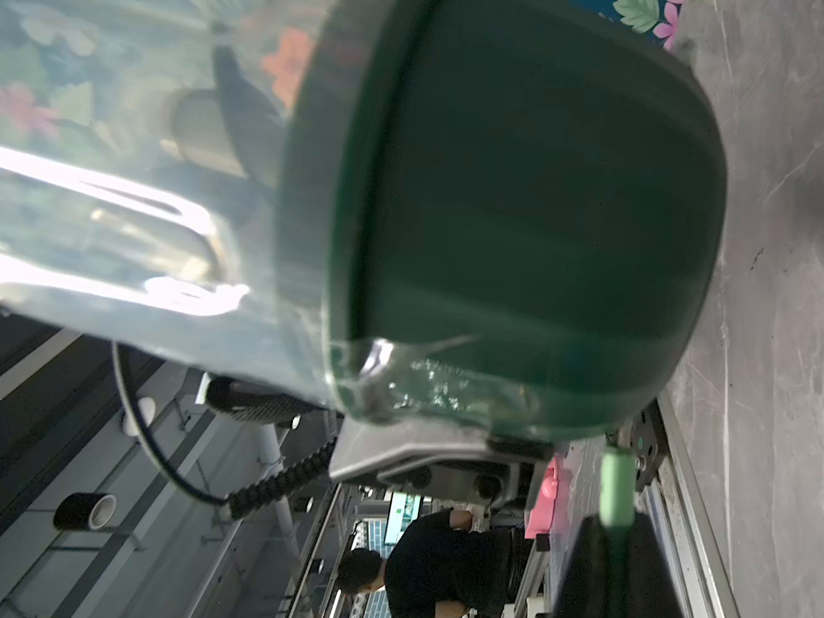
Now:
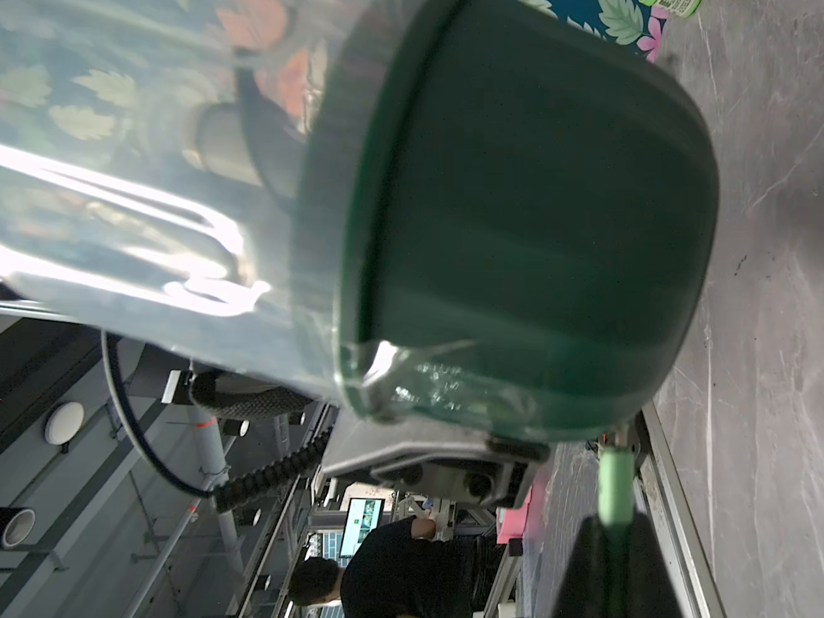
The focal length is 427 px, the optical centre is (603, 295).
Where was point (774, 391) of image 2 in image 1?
[792, 393]
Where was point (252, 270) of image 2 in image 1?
moved
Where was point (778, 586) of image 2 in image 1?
[797, 602]
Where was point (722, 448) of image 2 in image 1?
[739, 453]
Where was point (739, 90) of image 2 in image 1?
[755, 72]
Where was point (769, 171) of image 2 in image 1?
[786, 157]
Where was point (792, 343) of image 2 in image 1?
[811, 342]
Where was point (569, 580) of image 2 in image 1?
on the gripper
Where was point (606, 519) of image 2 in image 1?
on the gripper
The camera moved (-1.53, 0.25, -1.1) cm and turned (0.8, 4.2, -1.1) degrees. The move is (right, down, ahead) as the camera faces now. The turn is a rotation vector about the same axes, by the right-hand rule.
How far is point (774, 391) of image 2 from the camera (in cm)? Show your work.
Same point in image 1: (792, 393)
Lens distortion: small
Without the rotation = (792, 393) rotated by (-0.8, -4.2, 1.1) degrees = (754, 400)
Disparity in x = 754 − 774 = -20 px
Pixels from centre = 754 − 603 = 151 px
Depth = (focal length × move right − pixels from centre × move ahead) ÷ disparity = (427 × (-1.53) − 151 × (-1.1)) ÷ (-20) = (-653.31 − (-166.1)) ÷ (-20) = -487.21 ÷ (-20) = 24.4 cm
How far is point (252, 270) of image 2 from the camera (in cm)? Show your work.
Same point in image 1: it moved, so can't triangulate
Estimated depth ≈ 6.4 cm
